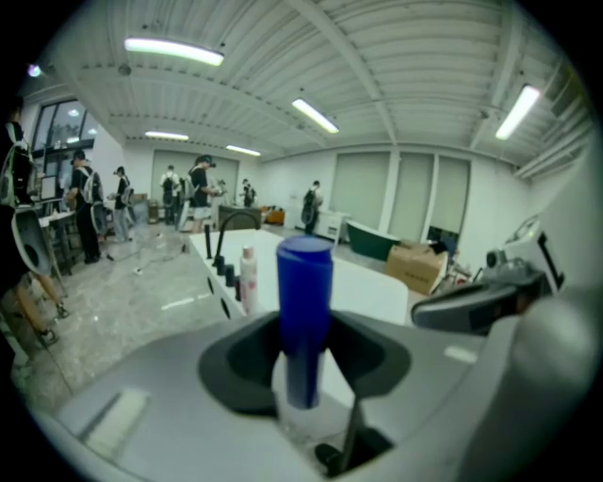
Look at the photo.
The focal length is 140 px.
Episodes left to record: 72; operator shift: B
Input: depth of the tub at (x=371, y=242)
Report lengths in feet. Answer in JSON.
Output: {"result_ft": 9.1}
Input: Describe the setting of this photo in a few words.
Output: a large, brightly lit indoor workspace
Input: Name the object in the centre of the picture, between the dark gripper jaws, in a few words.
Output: a blue cylindrical bottle
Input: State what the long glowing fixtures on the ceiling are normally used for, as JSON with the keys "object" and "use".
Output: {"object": "ceiling lights", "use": "lighting the room"}
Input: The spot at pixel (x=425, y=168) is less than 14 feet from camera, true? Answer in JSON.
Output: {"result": true}
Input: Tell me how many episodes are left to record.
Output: 72 episodes
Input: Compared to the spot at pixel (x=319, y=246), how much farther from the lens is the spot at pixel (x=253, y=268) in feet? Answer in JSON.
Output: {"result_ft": 0.9}
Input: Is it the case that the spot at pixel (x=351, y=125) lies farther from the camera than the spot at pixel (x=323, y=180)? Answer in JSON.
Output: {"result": false}
